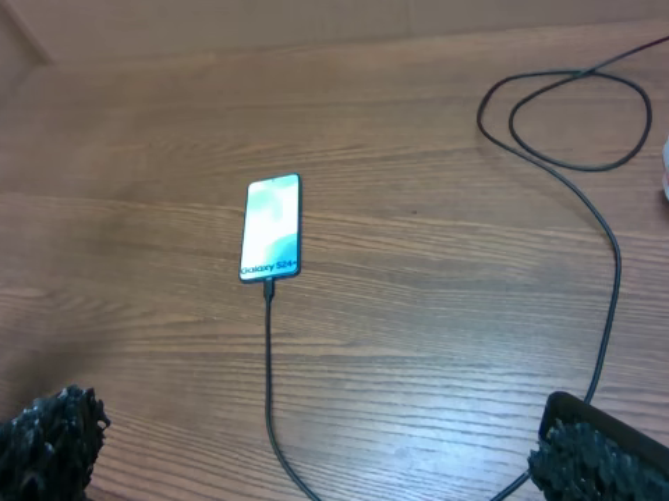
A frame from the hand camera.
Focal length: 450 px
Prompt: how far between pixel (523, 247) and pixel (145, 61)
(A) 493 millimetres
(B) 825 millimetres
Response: B

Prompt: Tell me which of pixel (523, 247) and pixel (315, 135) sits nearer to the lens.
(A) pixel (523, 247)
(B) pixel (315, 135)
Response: A

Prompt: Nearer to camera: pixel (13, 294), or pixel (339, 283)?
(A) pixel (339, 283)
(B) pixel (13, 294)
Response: A

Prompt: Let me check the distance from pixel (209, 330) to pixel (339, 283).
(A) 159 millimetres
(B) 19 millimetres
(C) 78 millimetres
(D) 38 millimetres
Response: A

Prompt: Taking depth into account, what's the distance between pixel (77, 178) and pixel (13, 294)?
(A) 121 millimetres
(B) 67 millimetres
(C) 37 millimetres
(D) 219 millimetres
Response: D

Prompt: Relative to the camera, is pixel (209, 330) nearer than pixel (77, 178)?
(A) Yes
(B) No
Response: A

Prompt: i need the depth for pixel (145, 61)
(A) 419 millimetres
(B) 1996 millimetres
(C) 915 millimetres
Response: C

